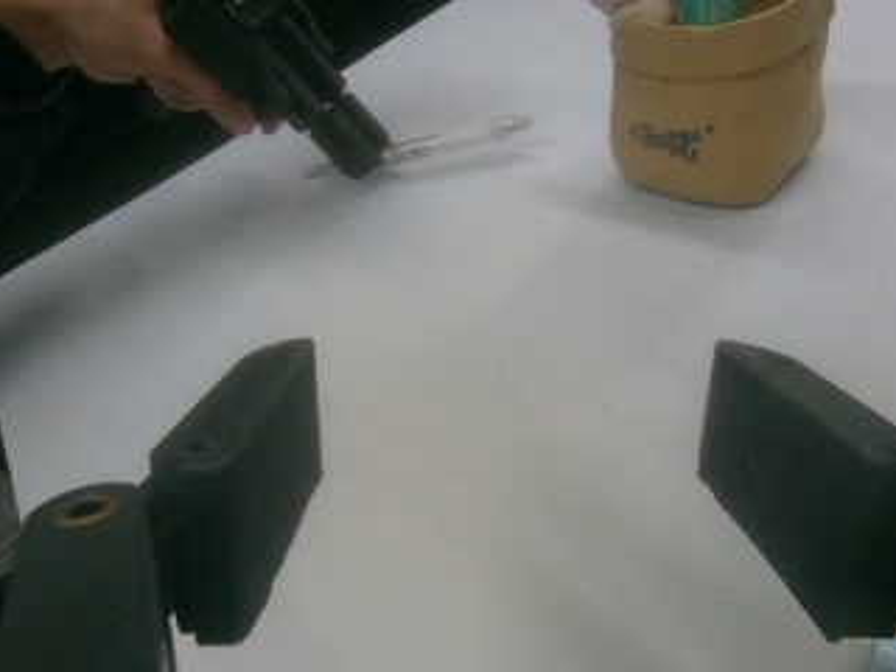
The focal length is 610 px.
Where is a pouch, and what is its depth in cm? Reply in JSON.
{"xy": [715, 133], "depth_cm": 23.0}
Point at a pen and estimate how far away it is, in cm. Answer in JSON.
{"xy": [452, 135], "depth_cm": 35.6}
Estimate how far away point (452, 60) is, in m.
0.480
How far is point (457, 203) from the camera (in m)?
0.326
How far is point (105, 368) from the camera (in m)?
0.312
